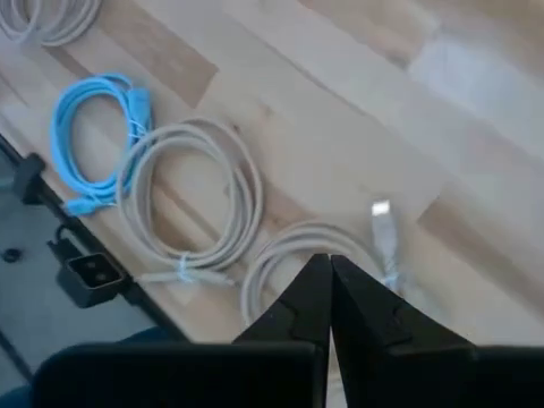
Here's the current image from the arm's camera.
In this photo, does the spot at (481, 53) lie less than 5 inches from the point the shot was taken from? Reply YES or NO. NO.
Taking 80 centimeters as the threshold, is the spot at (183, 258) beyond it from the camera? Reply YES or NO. NO.
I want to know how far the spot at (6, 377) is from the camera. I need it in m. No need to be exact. Roughly 1.92 meters.
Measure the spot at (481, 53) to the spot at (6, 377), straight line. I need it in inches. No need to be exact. Roughly 96 inches.
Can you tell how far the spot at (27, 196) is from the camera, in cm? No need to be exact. Roughly 46 centimeters.
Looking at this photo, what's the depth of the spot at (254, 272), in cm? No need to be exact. Roughly 34 centimeters.
